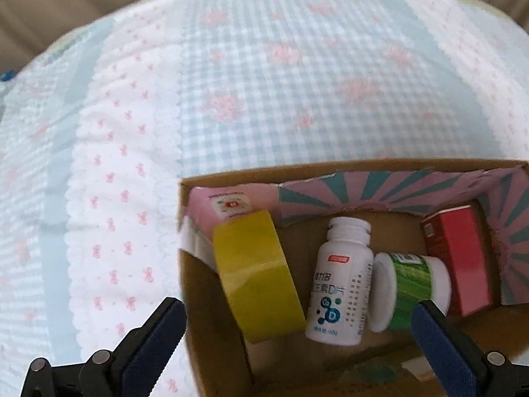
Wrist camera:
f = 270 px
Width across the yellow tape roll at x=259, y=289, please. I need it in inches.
1.7 inches
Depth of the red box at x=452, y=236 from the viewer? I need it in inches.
8.7 inches
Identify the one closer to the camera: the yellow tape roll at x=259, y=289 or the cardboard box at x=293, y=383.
the yellow tape roll
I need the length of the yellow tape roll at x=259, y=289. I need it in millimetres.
85 millimetres
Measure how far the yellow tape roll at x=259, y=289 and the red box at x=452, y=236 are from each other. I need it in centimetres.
18.3 centimetres
